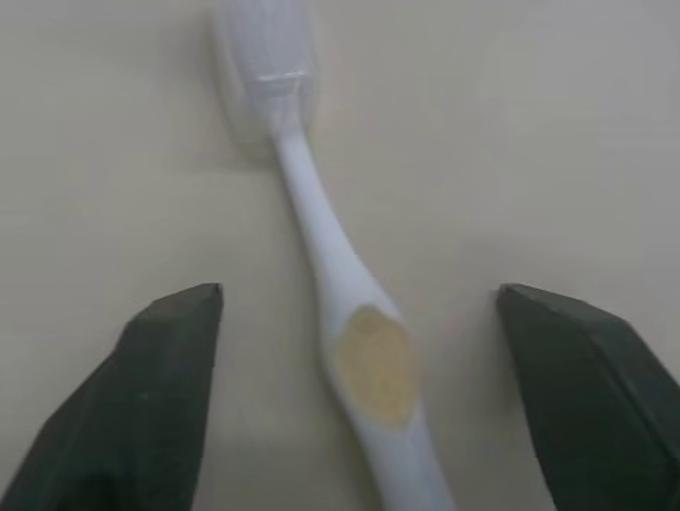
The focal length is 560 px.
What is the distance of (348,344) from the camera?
0.298ft

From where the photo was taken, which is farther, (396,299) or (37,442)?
(396,299)

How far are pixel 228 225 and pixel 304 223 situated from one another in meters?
0.014

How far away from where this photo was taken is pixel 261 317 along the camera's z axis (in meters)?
0.096

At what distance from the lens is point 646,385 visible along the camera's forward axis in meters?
0.065

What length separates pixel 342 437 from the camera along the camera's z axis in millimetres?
91

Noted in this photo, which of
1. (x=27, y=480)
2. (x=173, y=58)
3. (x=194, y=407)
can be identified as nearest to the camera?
(x=27, y=480)

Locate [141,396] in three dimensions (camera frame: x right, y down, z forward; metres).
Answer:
(-0.023, 0.016, 0.064)

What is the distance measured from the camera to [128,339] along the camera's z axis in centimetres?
7.5

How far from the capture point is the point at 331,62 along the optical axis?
0.107 meters

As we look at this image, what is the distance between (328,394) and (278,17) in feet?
0.234

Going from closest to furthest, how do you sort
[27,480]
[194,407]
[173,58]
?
[27,480]
[194,407]
[173,58]

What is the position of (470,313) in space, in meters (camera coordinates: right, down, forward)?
(0.023, 0.010, 0.097)

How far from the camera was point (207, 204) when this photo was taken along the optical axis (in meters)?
0.102

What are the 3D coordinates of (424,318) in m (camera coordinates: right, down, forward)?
(0.015, 0.011, 0.097)

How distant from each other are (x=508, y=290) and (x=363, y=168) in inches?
1.33

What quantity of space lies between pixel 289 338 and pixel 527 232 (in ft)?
0.151

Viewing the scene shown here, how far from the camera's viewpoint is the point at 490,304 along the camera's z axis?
9.8cm

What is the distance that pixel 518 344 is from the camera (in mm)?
93

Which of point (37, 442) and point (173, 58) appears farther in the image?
point (173, 58)

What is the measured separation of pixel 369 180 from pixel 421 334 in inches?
1.15

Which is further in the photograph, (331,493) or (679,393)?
(331,493)
